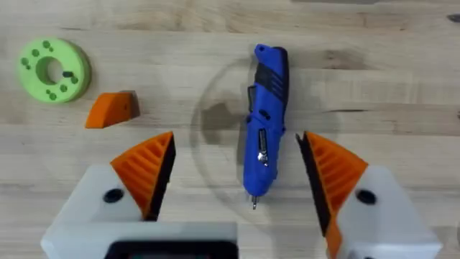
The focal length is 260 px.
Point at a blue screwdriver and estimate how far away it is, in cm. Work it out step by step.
Pixel: (262, 123)
Opposite edges: (260, 195), (271, 47)
Size in pixels = sqrt((271 - 260)^2 + (195 - 47)^2) = 148 px
Physical size ≈ 19.7 cm
Depth = focal length * physical size / size in pixels = 260 * 19.7 / 148 = 34.6 cm
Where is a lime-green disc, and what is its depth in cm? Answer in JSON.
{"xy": [53, 70], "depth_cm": 37.2}
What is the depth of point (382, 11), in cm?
36.3
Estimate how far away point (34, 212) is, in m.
0.404
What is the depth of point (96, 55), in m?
0.371
